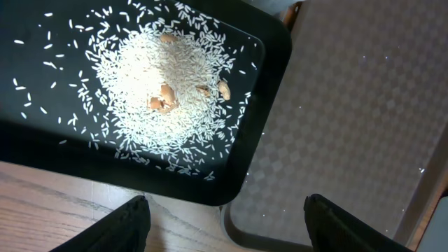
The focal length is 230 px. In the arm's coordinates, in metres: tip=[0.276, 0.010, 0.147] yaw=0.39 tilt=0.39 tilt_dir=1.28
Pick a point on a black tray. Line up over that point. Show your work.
Black tray: pixel (31, 150)
Where the gripper would land: (188, 135)
Error right in the picture ≈ -0.141 m
Error up in the picture ≈ -0.006 m
Picture right, in the arm's axes = (cos(yaw), sin(yaw)) = (cos(0.39), sin(0.39)) = (0.925, 0.380)
Picture up, in the arm's axes = (-sin(yaw), cos(yaw)) = (-0.380, 0.925)
Move = error right × picture right + error up × picture up = -0.141 × (0.925, 0.380) + (-0.006) × (-0.380, 0.925) = (-0.128, -0.059) m
Goal = tip + move = (0.276, 0.010) + (-0.128, -0.059) = (0.148, -0.049) m
Length of the move = √((-0.128)² + (-0.059)²) = 0.141 m
Lined up already (within 0.02 m)? 0.141 ≥ 0.02, so no
